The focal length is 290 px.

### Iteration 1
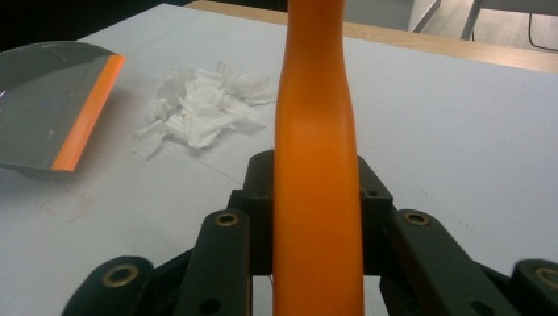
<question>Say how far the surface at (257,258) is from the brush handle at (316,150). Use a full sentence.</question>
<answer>A straight line from the surface at (257,258) to the brush handle at (316,150) would be 0.034 metres long.</answer>
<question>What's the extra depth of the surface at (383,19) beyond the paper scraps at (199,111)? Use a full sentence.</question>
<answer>Taking the paper scraps at (199,111) as the reference, the surface at (383,19) is farther away by 1.318 metres.</answer>

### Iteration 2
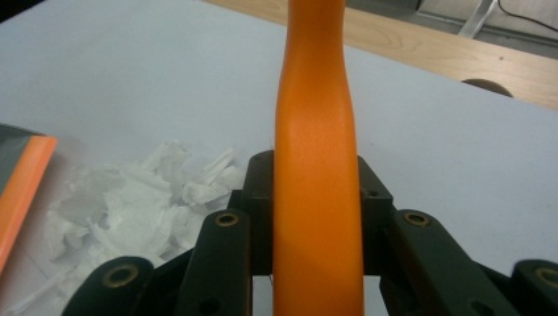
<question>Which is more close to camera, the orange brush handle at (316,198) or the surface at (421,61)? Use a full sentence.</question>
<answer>Of the orange brush handle at (316,198) and the surface at (421,61), the lower depth value goes to the orange brush handle at (316,198).</answer>
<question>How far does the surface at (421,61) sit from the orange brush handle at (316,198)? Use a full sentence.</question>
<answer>The distance from the orange brush handle at (316,198) to the surface at (421,61) is 0.258 metres.</answer>
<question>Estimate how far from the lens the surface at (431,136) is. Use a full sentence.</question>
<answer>The distance from the camera to the surface at (431,136) is 0.210 metres.</answer>
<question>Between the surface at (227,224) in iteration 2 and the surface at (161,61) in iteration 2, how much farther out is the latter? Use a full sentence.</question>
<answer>The distance from the camera to the surface at (161,61) in iteration 2 exceeds that to the surface at (227,224) in iteration 2 by 0.217 metres.</answer>
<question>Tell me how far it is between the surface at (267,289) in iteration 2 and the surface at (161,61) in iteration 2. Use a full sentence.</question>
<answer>The vector from the surface at (267,289) in iteration 2 to the surface at (161,61) in iteration 2 has a length of 0.241 metres.</answer>
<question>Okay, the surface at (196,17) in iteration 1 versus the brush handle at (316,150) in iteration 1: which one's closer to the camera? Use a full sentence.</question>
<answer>Between the surface at (196,17) in iteration 1 and the brush handle at (316,150) in iteration 1, the one that comes first in depth is the brush handle at (316,150) in iteration 1.</answer>
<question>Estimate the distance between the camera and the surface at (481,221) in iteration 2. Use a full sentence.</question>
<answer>Relative to the camera, the surface at (481,221) in iteration 2 sits at a depth of 0.172 metres.</answer>
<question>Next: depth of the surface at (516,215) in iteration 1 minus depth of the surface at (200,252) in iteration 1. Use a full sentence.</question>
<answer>The surface at (516,215) in iteration 1 is more remote from the camera than the surface at (200,252) in iteration 1 by 0.143 metres.</answer>
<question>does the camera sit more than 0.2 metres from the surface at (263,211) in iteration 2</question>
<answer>Nope.</answer>
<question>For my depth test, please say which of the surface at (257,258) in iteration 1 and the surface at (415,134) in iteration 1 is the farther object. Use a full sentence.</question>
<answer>Between the surface at (257,258) in iteration 1 and the surface at (415,134) in iteration 1, the more distant from the lens is the surface at (415,134) in iteration 1.</answer>
